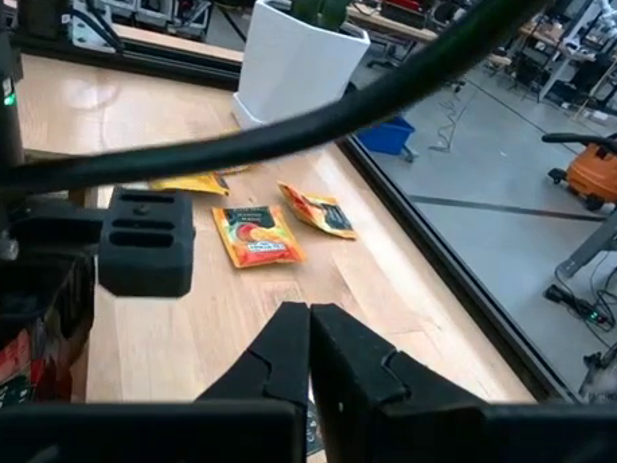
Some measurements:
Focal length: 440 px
depth check: pixel (449, 181) beyond pixel (175, 49)? Return a boolean.
true
depth check: pixel (541, 38) beyond pixel (614, 242)? Return a boolean.
true
depth check: pixel (553, 260) beyond pixel (499, 373)? Return a boolean.
true
Can you tell if pixel (589, 300) is more than 3.7 feet away from the camera? Return a boolean.
true
Work out how far pixel (175, 49) is from pixel (589, 300).
about 8.1 feet
How far does pixel (553, 260) sit from pixel (614, 242)?
about 1.0 feet
